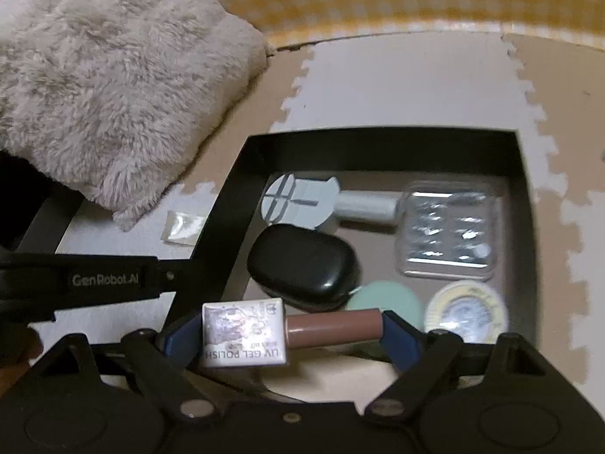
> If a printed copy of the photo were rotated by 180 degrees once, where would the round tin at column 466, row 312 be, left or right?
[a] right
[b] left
[b]
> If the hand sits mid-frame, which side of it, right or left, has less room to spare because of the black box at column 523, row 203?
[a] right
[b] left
[a]
